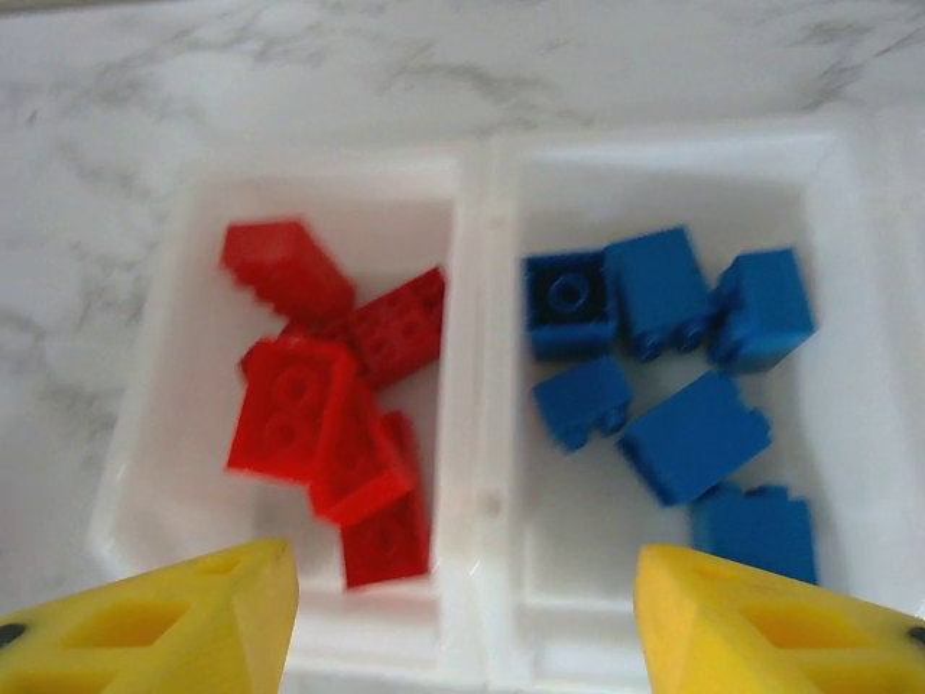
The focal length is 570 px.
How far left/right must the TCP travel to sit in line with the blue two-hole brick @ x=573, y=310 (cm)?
Roughly 3.9 cm right for the blue two-hole brick @ x=573, y=310.

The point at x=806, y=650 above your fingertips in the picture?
Nope.

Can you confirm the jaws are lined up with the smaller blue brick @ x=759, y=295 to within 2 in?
Nope

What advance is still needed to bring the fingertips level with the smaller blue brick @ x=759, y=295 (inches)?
Still 4.5 in.

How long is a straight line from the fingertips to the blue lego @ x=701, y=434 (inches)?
Close to 5.2 in.

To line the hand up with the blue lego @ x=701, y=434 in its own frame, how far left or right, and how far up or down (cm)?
Aligning the claw with the blue lego @ x=701, y=434 in the gripper's frame takes 8.1 cm right and 3.6 cm down.

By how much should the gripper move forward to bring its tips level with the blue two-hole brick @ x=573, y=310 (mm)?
Still 128 mm.

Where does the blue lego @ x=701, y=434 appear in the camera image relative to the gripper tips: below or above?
In the camera image, the blue lego @ x=701, y=434 is above the gripper tips.

